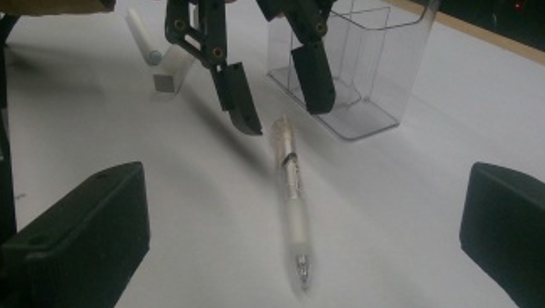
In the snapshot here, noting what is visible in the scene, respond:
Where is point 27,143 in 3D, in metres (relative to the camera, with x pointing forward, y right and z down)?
(0.255, -0.174, -0.007)

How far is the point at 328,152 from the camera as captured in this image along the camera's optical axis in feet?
0.879

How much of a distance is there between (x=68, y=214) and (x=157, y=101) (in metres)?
0.254

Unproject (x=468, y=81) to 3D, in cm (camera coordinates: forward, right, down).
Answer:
(36.8, 19.6, -7.2)

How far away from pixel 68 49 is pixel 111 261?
0.371m

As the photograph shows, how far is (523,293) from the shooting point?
0.242ft

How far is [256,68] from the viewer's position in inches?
14.42

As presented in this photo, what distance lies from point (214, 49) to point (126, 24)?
0.986 ft

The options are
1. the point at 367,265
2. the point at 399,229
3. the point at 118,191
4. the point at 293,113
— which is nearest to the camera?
the point at 118,191

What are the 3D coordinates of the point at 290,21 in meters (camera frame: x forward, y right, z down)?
(0.219, 0.010, -0.079)

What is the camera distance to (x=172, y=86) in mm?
313

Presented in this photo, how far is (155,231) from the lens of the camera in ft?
0.669

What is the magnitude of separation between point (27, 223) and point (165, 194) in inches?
3.02

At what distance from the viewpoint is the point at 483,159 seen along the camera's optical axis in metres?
0.272

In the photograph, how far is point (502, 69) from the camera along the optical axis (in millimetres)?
392

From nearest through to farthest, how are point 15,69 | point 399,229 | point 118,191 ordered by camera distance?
1. point 118,191
2. point 399,229
3. point 15,69

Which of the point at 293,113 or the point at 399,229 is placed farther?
the point at 293,113

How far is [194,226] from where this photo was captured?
0.208 m

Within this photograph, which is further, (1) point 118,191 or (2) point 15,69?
(2) point 15,69

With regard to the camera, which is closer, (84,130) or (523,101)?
(84,130)

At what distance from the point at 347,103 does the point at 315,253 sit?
114mm

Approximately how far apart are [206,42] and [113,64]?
21.0 cm

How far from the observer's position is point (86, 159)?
24.7cm
